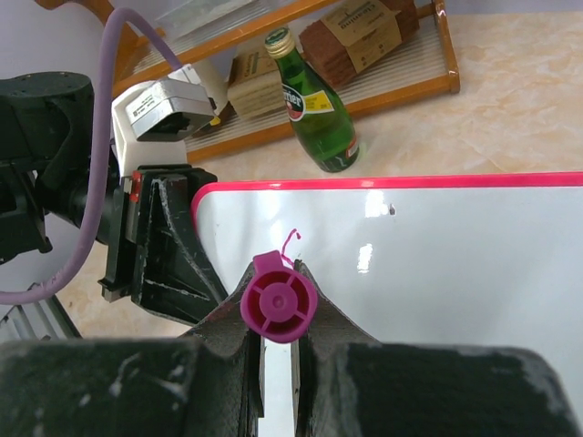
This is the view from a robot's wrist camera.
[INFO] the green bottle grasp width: 5.3cm
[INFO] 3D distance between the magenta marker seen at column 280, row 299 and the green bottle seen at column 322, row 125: 35.9cm
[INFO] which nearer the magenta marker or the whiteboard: The magenta marker
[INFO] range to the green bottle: 40.7cm
